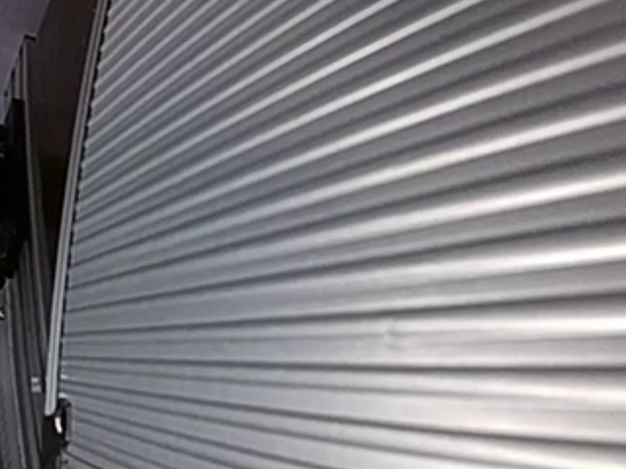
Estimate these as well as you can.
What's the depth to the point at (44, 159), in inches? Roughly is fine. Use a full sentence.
The scene depth at the point at (44, 159) is 18 inches.
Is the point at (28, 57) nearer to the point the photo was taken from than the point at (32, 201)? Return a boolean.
False
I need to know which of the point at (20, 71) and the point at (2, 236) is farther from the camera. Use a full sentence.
Ranking the point at (20, 71) and the point at (2, 236) by depth, the farther comes out as the point at (20, 71).
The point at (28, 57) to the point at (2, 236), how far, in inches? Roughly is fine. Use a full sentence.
The actual distance between the point at (28, 57) and the point at (2, 236) is close to 9 inches.
